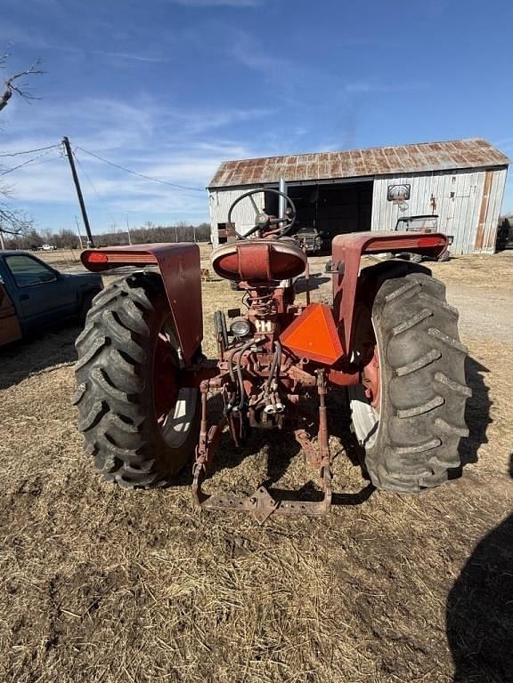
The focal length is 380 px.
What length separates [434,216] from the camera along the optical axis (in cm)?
1412

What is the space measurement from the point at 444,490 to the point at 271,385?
1231 millimetres

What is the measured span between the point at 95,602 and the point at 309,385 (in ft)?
4.78

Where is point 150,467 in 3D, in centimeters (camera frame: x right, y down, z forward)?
(-56, 67, 202)

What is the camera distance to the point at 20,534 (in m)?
2.11

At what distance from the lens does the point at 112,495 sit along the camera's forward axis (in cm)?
239

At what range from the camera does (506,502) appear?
2.17m

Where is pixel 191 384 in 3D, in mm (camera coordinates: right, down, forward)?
(-421, 278, 2439)

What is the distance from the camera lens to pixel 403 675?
1.37 metres

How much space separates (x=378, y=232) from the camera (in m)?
2.19

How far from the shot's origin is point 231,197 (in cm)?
1770

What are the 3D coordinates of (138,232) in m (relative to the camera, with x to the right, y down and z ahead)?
(-14.83, -13.71, 47.69)

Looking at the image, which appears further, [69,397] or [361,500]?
[69,397]

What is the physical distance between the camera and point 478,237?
16016mm

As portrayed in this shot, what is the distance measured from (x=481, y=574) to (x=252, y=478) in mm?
1291

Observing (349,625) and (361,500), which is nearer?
(349,625)

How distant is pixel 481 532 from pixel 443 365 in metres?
0.96

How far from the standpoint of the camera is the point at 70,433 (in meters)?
3.17

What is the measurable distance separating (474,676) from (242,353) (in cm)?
169

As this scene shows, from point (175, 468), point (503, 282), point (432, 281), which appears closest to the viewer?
point (432, 281)

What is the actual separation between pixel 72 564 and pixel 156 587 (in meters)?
0.49

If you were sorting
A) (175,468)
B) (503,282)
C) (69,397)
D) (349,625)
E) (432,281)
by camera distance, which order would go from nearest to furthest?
(349,625) < (432,281) < (175,468) < (69,397) < (503,282)

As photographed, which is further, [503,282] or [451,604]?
[503,282]
